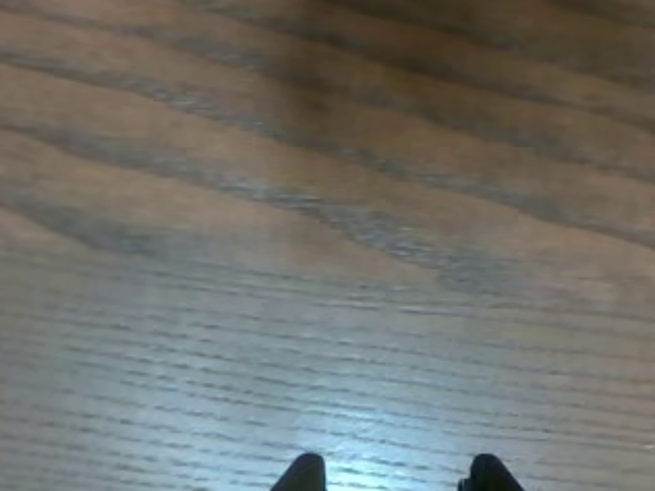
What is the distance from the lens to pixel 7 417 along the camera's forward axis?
170mm

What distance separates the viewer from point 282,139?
0.515 feet

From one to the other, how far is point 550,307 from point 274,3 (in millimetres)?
96

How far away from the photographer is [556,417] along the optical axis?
0.543ft

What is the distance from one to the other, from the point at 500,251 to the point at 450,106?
3.6cm

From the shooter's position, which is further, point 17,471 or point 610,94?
point 17,471

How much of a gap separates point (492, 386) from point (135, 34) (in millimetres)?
118

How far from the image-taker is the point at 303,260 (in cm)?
16.1

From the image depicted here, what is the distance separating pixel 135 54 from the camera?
0.510 feet

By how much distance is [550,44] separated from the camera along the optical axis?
151 mm

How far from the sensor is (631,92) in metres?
0.15

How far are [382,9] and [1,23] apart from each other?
0.08 meters

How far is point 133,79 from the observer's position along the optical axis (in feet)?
0.51

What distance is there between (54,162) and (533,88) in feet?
0.36

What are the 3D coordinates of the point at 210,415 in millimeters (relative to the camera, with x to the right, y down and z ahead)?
(-28, 42, 169)

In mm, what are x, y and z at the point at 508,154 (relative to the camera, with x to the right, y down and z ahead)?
(43, -21, 155)

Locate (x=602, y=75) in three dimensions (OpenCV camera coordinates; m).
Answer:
(0.064, -0.040, 0.152)

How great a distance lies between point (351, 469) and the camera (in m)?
0.17

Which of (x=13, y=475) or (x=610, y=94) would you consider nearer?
(x=610, y=94)

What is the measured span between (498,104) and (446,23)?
22 mm
